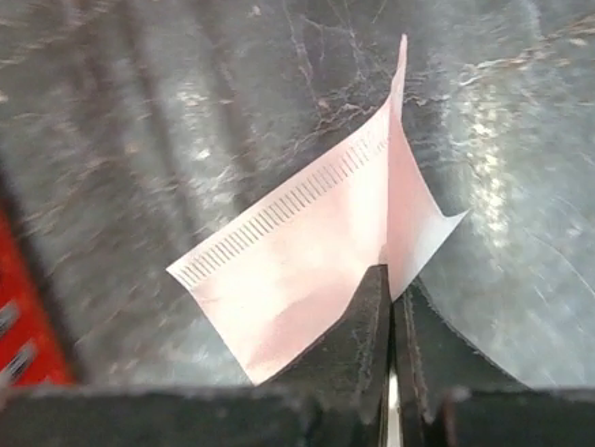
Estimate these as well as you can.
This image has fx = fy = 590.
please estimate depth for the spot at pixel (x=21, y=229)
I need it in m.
That's 0.215m.
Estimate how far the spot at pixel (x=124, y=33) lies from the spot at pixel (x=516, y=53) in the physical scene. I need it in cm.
Straight line: 11.8cm.
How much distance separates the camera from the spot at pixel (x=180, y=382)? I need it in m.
It's 0.228m away.
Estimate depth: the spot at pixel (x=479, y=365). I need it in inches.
Maybe 3.3in.
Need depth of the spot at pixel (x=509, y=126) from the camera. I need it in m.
Its depth is about 0.175m.
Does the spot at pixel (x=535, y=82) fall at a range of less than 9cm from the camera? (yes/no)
No
